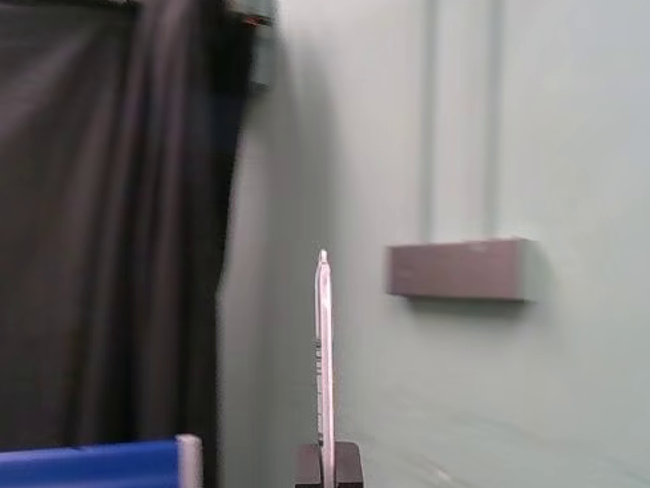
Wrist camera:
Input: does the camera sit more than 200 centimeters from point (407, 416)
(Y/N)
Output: N
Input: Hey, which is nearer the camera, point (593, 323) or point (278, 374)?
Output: point (593, 323)
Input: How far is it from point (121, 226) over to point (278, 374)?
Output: 51.6 centimeters
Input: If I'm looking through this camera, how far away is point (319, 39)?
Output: 125.0 centimeters
